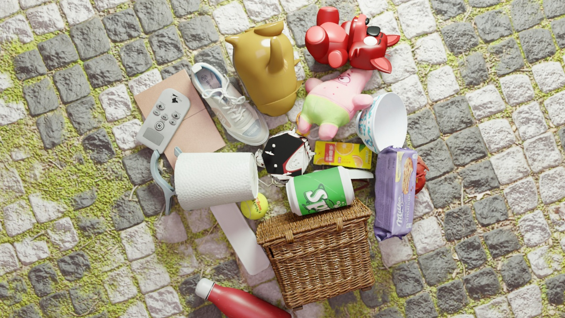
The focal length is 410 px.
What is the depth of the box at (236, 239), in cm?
98.3
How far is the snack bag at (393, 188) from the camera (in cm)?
86.7
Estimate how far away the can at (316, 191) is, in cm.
90.1
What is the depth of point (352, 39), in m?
0.850
